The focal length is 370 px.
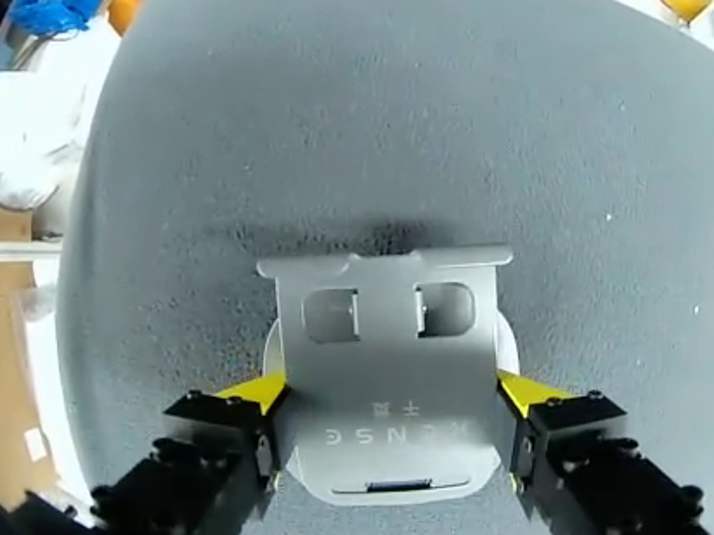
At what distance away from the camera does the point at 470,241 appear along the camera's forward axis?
108 mm

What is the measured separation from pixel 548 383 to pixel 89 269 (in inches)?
6.91

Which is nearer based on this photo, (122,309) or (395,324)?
(395,324)

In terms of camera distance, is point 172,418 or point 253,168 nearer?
point 172,418

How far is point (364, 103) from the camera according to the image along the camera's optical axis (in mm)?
108

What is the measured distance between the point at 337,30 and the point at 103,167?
10.4cm

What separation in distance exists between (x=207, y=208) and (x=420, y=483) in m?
0.110

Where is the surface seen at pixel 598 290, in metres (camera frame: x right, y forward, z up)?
(0.082, 0.105, -0.009)

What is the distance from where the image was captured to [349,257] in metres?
0.094

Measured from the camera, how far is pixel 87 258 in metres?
0.118

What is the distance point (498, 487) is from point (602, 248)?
0.095 meters

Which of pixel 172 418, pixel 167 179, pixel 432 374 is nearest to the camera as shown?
pixel 172 418

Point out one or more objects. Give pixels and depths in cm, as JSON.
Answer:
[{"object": "grey metal phone stand", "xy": [387, 388], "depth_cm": 9.5}]

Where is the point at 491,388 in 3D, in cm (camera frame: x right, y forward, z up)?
(3.6, 9.3, -3.4)

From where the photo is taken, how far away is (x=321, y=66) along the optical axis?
109 millimetres

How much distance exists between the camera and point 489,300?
3.62 inches

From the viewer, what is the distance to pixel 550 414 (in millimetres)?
69

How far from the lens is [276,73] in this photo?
110 millimetres
